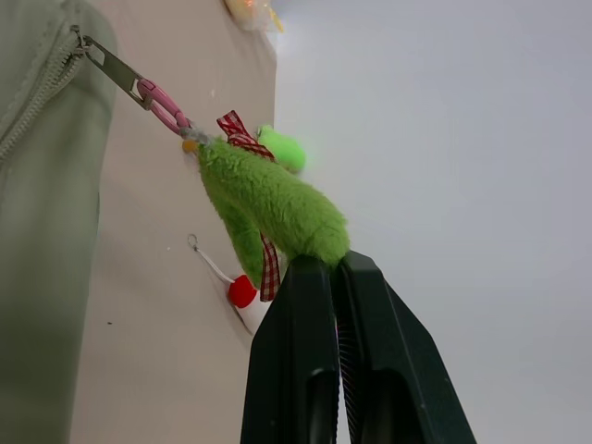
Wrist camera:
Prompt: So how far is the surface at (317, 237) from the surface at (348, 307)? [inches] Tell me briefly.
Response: My estimate is 0.9 inches.

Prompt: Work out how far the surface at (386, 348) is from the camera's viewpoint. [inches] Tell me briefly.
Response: 2.4 inches, roughly.

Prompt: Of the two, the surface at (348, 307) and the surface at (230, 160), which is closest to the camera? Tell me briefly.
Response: The surface at (348, 307) is the nearer one.

